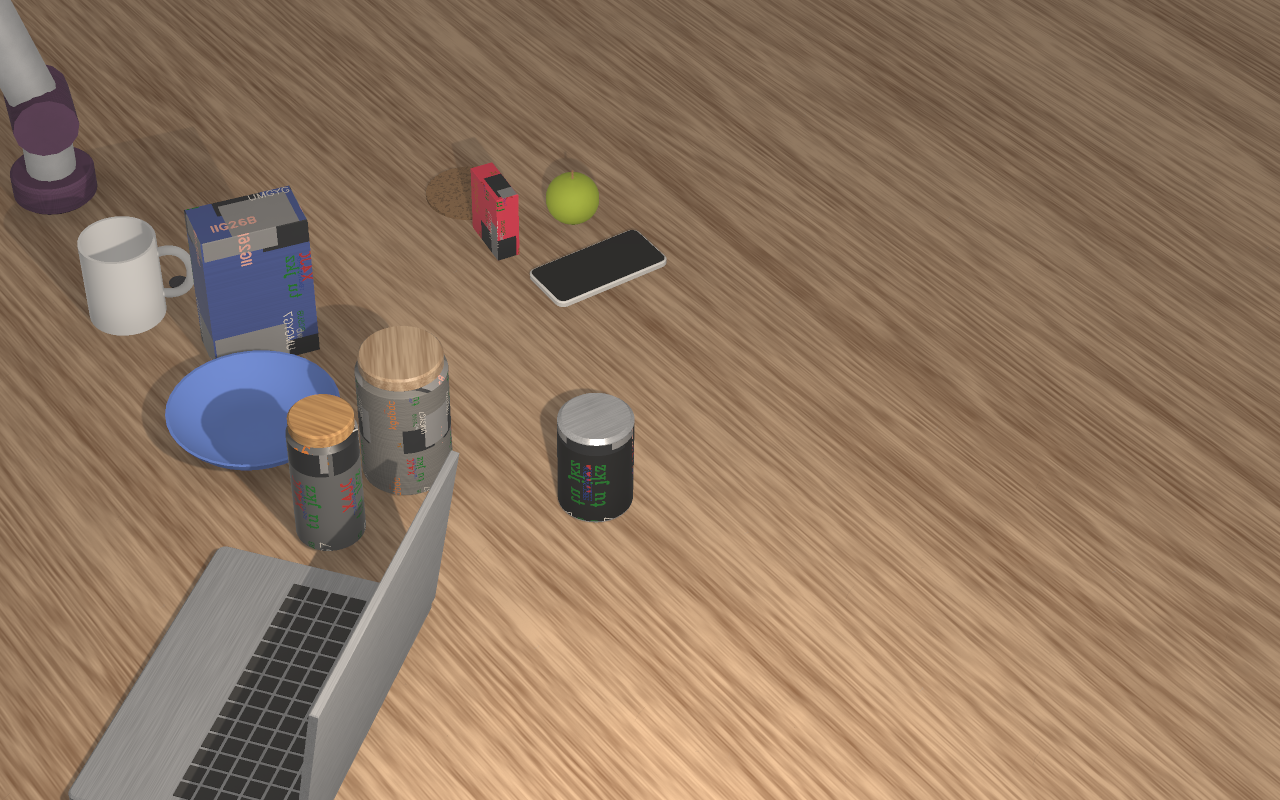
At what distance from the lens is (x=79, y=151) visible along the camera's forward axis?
2706 millimetres

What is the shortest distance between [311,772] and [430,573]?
0.292m

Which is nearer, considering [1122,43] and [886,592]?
[886,592]

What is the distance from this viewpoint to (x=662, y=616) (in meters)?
2.235

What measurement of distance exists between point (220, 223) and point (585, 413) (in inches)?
16.80

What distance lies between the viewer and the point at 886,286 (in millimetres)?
2605

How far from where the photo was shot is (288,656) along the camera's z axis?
2.173 metres

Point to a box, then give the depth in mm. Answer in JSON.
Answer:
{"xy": [253, 274], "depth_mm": 2412}

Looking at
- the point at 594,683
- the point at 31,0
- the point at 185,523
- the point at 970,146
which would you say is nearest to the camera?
the point at 594,683

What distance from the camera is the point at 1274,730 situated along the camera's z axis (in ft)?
7.034

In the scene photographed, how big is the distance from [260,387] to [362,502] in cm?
23.7

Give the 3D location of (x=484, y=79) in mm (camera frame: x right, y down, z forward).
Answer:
(-188, -387, 2887)

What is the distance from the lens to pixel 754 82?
2892mm

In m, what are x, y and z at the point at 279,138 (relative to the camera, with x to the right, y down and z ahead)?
(-0.420, -0.305, 2.790)

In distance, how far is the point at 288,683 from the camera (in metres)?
2.149

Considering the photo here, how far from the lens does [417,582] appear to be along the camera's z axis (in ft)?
6.936

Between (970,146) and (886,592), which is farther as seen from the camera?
(970,146)

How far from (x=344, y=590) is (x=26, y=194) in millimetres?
712

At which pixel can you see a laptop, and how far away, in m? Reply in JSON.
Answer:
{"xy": [270, 675], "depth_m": 2.157}
